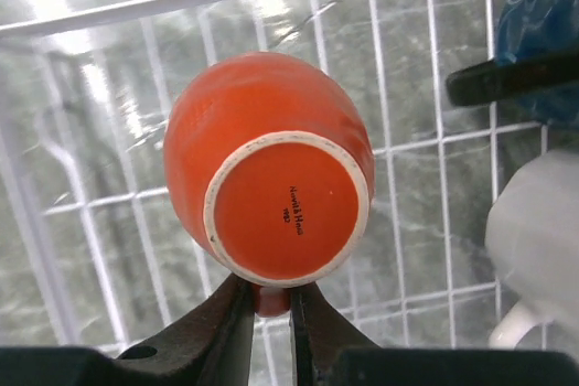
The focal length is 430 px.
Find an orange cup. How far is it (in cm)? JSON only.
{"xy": [270, 162], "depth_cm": 9.3}
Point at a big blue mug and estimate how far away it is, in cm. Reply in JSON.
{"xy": [561, 61], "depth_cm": 14.3}
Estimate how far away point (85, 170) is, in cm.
26.5
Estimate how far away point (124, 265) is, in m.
0.281
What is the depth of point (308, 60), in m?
0.248
